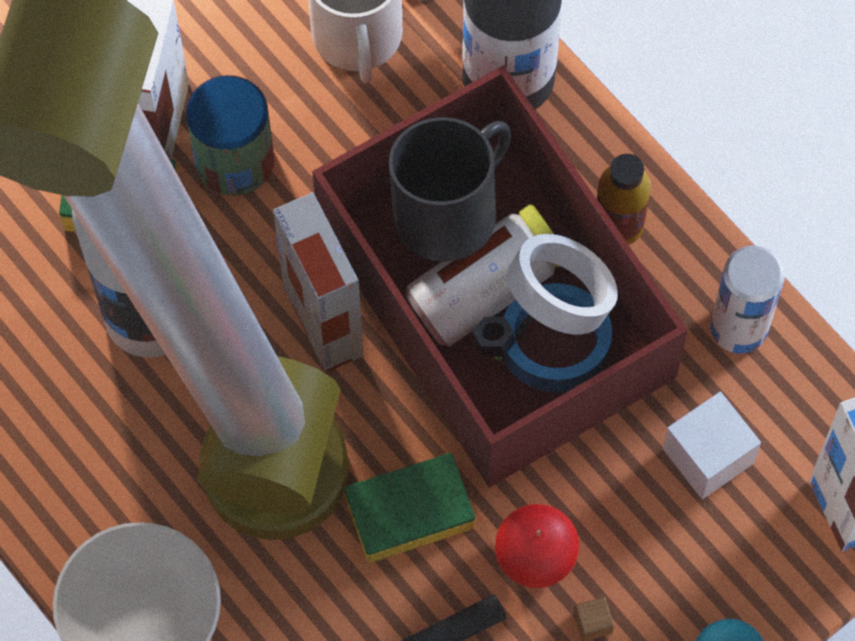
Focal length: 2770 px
### Along the viewing direction, how far away is the jar at <476, 279>? [m] No need to be exact.
approximately 2.4 m

### Straight-line distance, the spot at <226, 394> to the jar at <476, 279>? [m] No need to be exact.
approximately 0.3 m

### Depth of the can at <746, 299> from the viewer? [m] No need to be exact.
approximately 2.4 m

### distance from the spot at <332, 214> to the can at <746, 299>? [m] No need to be exact.
approximately 0.4 m

### Distance of the bottle at <625, 195> from the lens? [m] No need to be exact.
approximately 2.5 m

### Estimate how far the bottle at <625, 195> lies from the spot at <131, 296> in the physical scene. [m] No need to be exact.
approximately 0.6 m

### Please estimate how far the spot at <169, 542> lies from the spot at <563, 549>. [m] No need to be exact.
approximately 0.3 m

### depth of the spot at <226, 394>
[m] No need to be exact.
approximately 2.2 m

